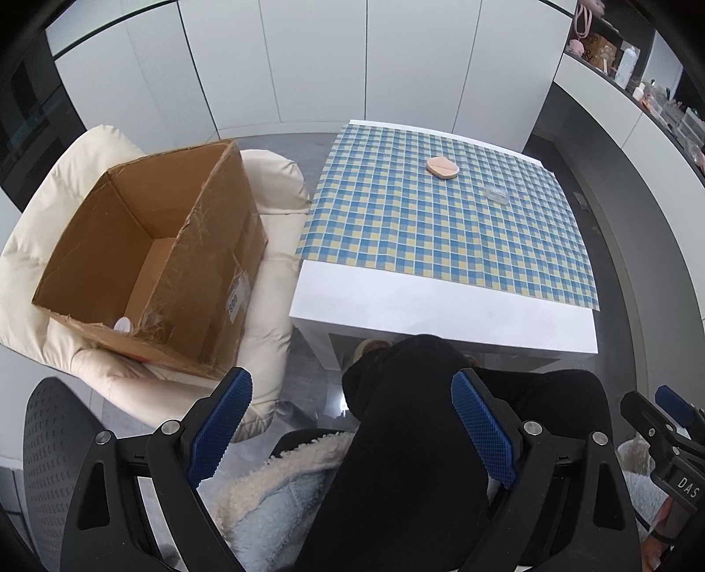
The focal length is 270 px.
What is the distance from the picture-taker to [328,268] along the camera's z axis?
1.331 feet

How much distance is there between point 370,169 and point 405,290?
275mm

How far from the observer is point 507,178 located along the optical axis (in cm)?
50.9

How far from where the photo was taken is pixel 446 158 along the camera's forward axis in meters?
0.527

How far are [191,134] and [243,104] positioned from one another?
0.332 m

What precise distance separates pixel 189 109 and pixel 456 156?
4.423ft

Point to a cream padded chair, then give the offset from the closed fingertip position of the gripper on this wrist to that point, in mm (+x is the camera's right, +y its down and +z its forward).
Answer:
(273, 247), offset (-142, -131, 355)

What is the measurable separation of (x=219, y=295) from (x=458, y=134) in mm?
1434

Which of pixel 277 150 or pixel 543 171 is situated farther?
pixel 277 150

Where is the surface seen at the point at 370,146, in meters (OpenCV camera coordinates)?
(0.045, -0.340, 0.540)

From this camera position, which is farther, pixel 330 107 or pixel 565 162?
pixel 565 162

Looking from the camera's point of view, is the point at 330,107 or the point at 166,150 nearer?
the point at 166,150

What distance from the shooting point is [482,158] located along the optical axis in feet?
1.758

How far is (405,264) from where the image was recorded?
1.338 feet

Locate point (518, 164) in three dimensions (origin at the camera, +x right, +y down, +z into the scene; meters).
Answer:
(0.430, -0.345, 0.538)

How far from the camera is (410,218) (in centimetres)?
44.7

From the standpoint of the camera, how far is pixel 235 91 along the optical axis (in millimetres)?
1044

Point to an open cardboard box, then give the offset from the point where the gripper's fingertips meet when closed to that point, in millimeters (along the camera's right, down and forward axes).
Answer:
[146, 264], offset (-437, -108, 329)

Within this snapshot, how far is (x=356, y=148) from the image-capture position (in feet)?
1.753
